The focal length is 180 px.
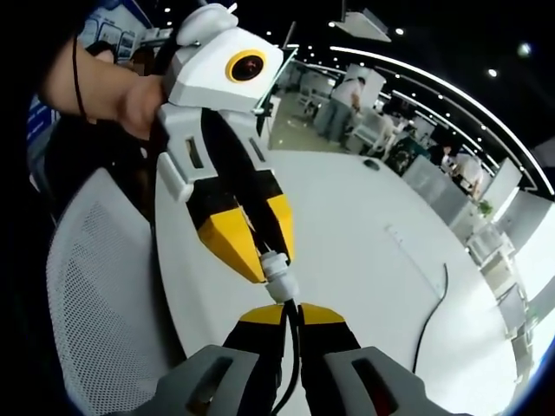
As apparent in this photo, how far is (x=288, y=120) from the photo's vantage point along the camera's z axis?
3.593 meters

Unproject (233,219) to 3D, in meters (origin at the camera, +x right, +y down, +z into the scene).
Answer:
(-0.028, 0.002, 0.097)

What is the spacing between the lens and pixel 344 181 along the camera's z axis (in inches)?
25.58

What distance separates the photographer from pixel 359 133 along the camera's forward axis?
2641 mm

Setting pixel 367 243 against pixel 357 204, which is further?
pixel 357 204

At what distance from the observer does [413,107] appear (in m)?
2.385

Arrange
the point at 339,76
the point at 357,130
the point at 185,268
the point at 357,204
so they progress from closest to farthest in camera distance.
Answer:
the point at 185,268 → the point at 357,204 → the point at 357,130 → the point at 339,76

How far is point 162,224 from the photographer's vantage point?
0.304m

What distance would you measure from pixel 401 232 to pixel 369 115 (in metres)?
2.751

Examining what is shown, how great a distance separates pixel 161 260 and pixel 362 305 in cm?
37.6

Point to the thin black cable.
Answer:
(296, 334)

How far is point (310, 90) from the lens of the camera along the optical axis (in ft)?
12.957

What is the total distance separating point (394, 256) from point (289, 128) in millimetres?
3254

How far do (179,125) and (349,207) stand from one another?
0.512 meters

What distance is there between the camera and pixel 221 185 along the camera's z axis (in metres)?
0.101

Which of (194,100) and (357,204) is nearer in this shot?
(194,100)

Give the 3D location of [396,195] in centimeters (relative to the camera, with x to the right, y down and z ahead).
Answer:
(51.5, -9.3, 74.0)

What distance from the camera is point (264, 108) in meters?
0.590
